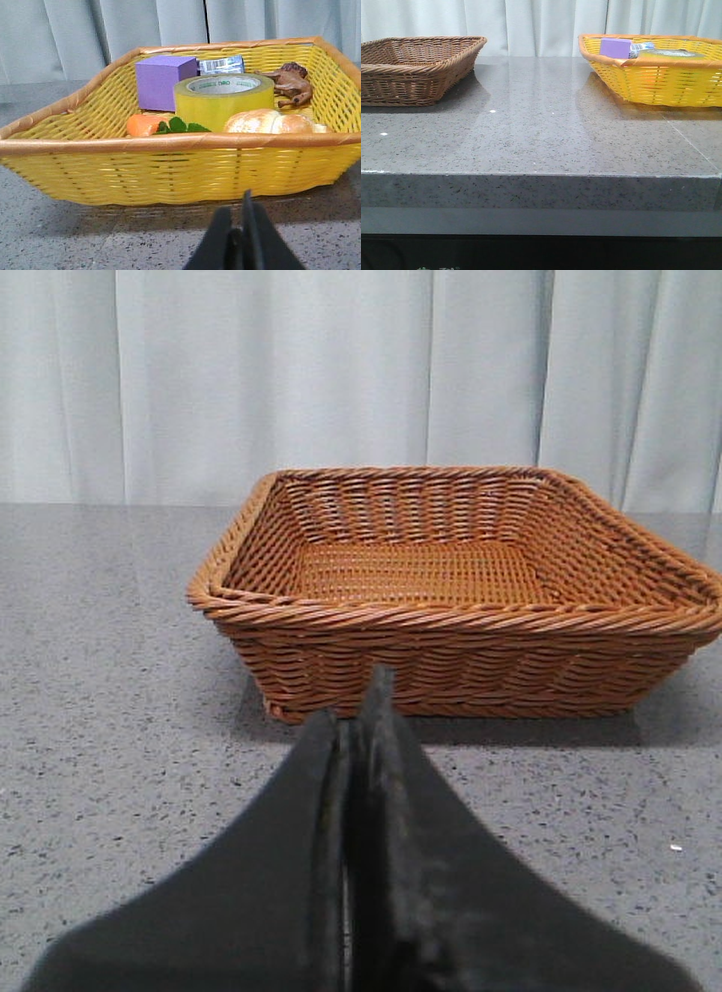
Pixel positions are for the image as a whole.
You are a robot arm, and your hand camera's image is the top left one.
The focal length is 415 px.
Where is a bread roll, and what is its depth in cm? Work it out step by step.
Pixel: (269, 122)
Opposite edges: (227, 121), (312, 121)
Size in the image = 312 - 227 = 85 px
Physical size ~ 7.1 cm
Depth = focal length * physical size / size in the image = 415 * 7.1 / 85 = 34.7 cm
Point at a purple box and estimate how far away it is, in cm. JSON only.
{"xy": [165, 80], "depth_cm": 51.3}
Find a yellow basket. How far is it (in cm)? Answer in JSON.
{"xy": [219, 164], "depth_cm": 27.9}
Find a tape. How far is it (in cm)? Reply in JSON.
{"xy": [222, 99], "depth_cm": 40.6}
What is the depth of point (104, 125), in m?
0.45
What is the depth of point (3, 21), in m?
0.77
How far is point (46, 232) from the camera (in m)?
0.32
